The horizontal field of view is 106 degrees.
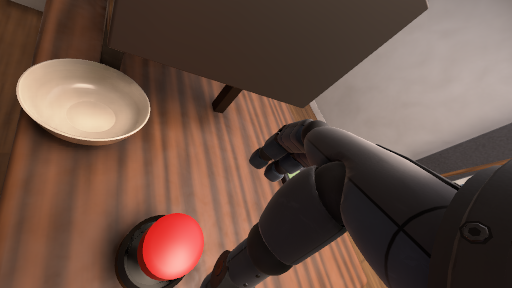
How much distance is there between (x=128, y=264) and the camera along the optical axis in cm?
26.5

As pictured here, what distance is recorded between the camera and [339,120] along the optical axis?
2.73 m

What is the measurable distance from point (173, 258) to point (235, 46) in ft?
0.84

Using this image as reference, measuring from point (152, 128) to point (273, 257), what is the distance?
382 millimetres

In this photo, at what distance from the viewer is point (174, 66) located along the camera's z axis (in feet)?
0.75

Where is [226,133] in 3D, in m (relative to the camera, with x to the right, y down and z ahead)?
(-0.077, -0.027, 0.509)

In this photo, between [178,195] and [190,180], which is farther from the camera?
[190,180]

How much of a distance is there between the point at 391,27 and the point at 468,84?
2.42 m

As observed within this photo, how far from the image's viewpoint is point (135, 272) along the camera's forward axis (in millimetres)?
265

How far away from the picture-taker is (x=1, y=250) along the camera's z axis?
0.21 meters

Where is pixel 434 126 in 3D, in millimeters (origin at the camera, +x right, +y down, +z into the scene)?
(1821, -179, 1996)

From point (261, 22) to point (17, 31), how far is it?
1.55 meters

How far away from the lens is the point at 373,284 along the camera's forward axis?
1.80 meters

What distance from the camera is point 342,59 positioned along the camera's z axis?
308 millimetres

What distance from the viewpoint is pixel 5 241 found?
213mm

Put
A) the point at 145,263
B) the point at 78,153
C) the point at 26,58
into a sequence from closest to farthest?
1. the point at 145,263
2. the point at 78,153
3. the point at 26,58

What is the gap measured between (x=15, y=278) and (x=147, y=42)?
0.28 meters

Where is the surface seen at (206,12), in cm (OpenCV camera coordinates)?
(-4.7, -12.6, 18.8)

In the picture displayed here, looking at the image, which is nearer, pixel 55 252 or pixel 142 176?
pixel 55 252

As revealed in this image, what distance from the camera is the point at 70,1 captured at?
416 millimetres

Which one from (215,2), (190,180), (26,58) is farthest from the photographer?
(26,58)

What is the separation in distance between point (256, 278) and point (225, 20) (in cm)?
22.0

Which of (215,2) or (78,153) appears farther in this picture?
(78,153)
